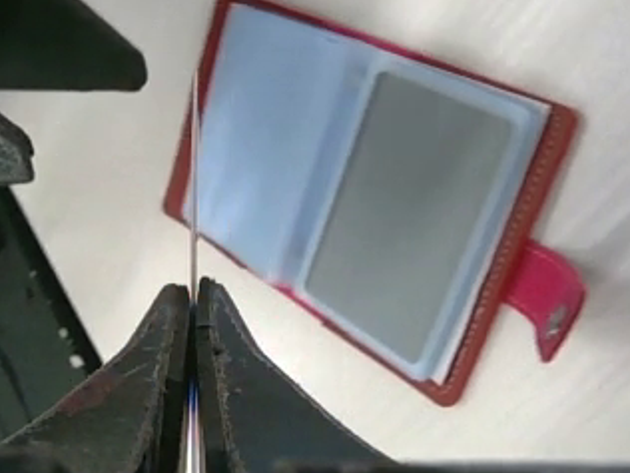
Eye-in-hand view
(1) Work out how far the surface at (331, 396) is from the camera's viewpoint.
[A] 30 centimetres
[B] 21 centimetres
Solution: A
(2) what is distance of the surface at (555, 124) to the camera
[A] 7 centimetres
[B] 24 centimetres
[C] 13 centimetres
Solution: B
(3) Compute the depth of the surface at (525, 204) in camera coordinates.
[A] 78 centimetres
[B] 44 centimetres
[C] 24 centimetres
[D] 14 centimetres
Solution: C
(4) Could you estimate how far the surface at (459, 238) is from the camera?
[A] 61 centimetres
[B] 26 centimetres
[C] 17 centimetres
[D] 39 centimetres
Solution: B
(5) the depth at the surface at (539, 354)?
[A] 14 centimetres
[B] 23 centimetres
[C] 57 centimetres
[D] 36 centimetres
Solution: B
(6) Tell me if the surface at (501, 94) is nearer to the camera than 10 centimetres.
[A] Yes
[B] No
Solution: B
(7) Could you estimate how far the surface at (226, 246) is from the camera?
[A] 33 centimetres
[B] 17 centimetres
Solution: A
